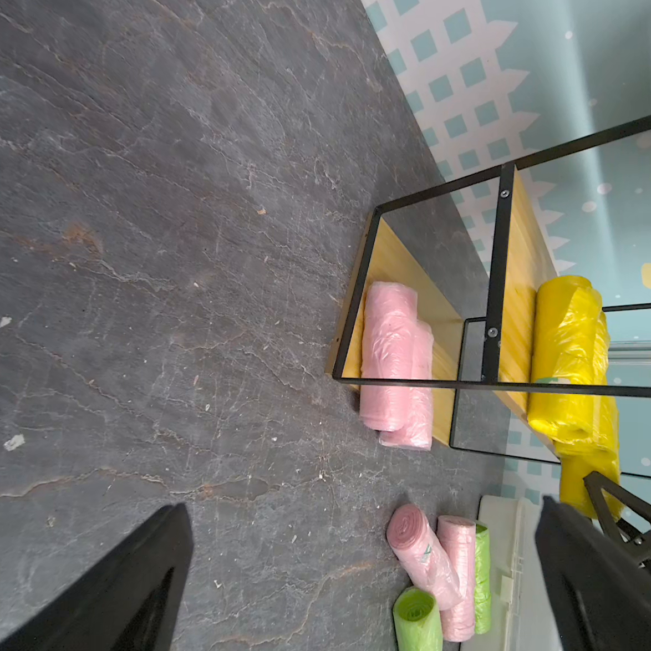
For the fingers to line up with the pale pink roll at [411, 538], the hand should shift 6 centimeters to the right.
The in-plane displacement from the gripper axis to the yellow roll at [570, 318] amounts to 19 centimeters to the right and 6 centimeters down.
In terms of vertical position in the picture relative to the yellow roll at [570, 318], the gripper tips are further down.
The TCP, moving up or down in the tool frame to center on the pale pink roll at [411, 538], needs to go 31 centimeters down.
